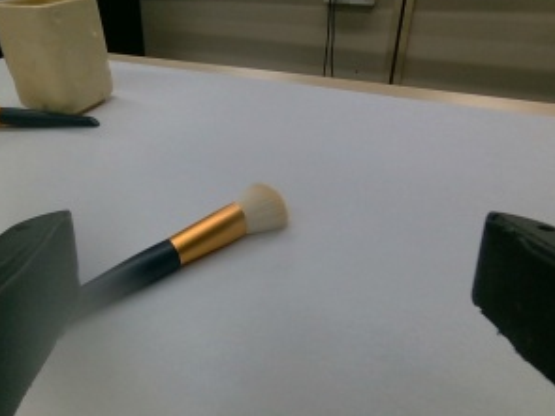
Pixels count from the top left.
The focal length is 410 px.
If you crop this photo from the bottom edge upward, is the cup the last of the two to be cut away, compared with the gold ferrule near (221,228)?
yes
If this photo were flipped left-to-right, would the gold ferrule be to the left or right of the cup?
left
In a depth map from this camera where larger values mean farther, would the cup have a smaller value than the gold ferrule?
no
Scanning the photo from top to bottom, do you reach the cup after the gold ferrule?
no
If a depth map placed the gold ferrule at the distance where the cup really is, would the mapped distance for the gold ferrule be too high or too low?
too high
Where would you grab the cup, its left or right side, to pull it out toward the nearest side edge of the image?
left
